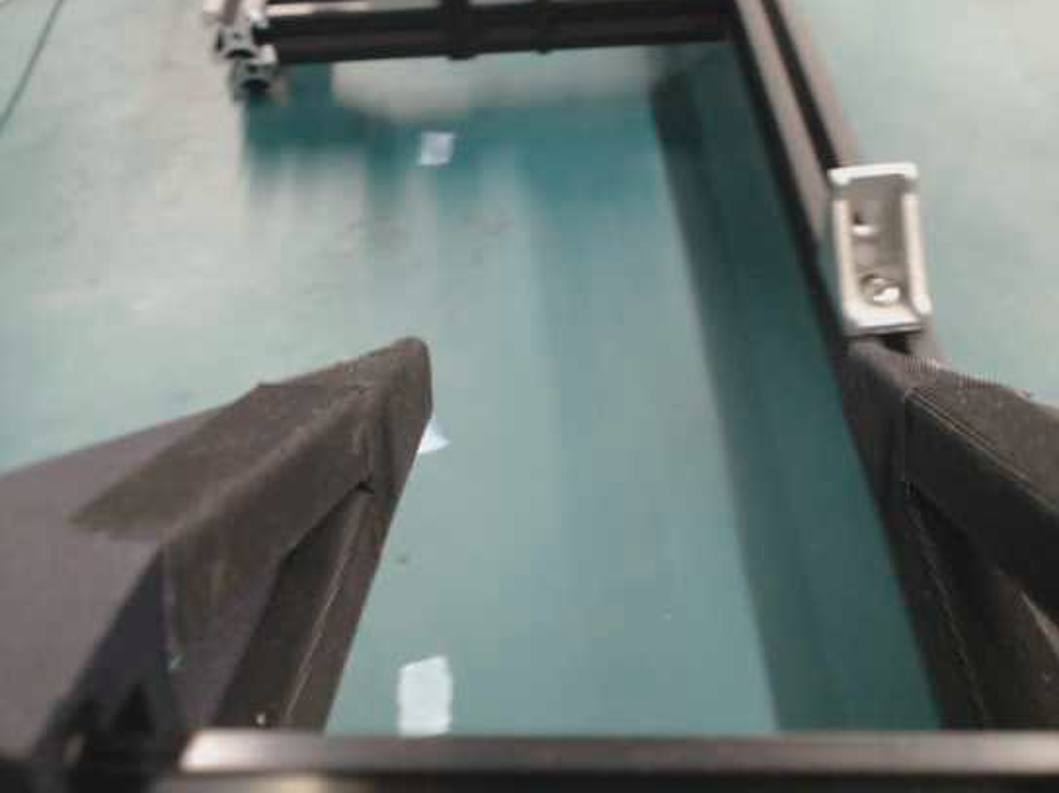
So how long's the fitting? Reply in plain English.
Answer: I'd put the fitting at 3.7 centimetres.
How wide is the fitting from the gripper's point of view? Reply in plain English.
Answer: I'd estimate 1.9 centimetres.
